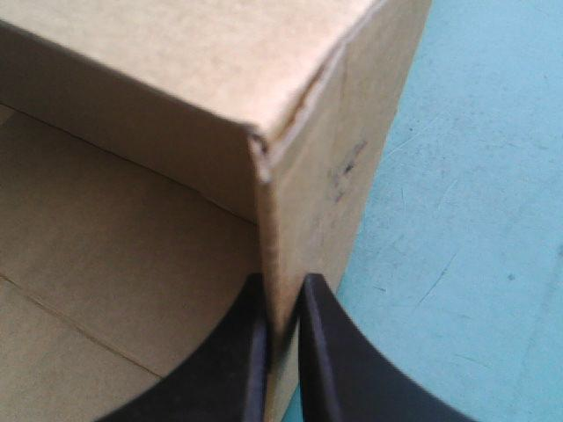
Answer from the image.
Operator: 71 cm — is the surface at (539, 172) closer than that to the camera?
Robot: yep
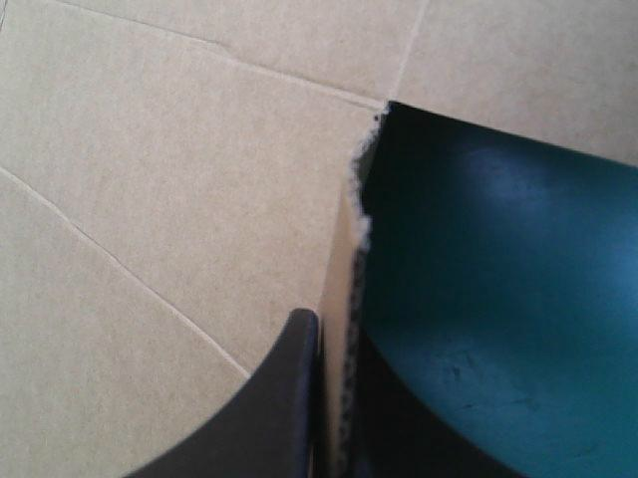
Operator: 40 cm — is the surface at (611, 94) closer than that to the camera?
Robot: yep
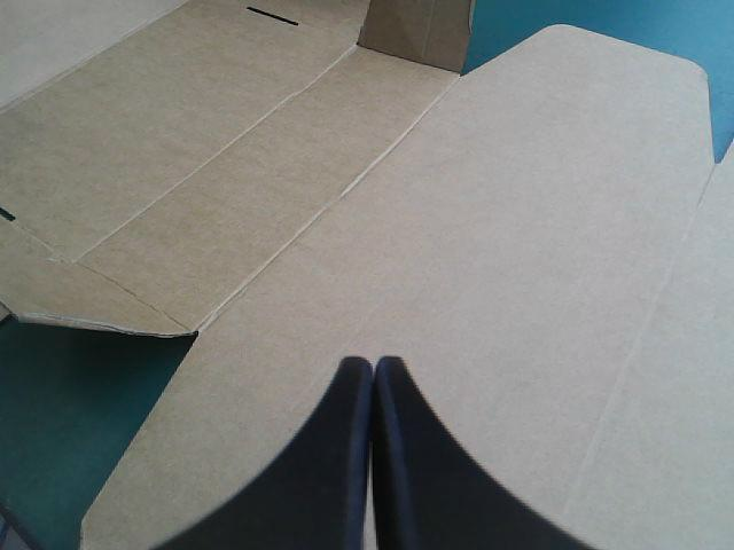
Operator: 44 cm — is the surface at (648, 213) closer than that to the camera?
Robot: yep
